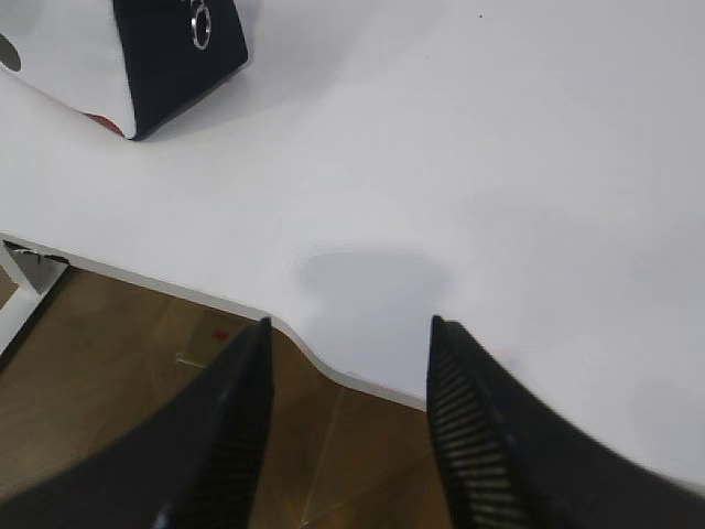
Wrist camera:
Which side of the fingers is the bag located at [128, 63] on, and how far over? Roughly is fine. Answer: 6 in left, roughly.
What is the depth value of the bag located at [128, 63]? Roughly is fine. Answer: It's roughly 14 in from the lens.
